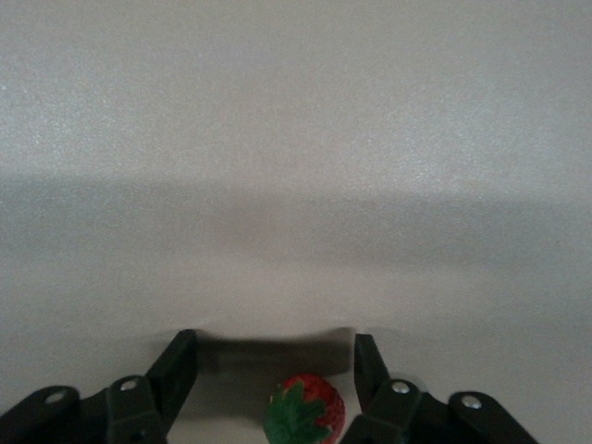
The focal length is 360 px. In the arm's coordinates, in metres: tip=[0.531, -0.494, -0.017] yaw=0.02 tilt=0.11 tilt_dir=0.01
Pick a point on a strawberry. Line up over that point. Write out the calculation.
Strawberry: pixel (305, 413)
Spot straight below the gripper: (276, 361)
Gap right in the image ≈ 0.010 m
Gap up in the image ≈ -0.005 m
Image right, in the arm's axes = (cos(yaw), sin(yaw)) = (cos(0.02), sin(0.02)) = (1.000, 0.020)
Image up, in the arm's axes = (-sin(yaw), cos(yaw)) = (-0.020, 1.000)
Move = gap right × image right + gap up × image up = 0.010 × (1.000, 0.020) + (-0.005) × (-0.020, 1.000) = (0.010, -0.005) m
New position = tip + move = (0.531, -0.494) + (0.010, -0.005) = (0.541, -0.499) m
Distance to move = √(0.010² + (-0.005)²) = 0.011 m
Lined up before moving (within 0.02 m)? 0.011 < 0.02, so yes
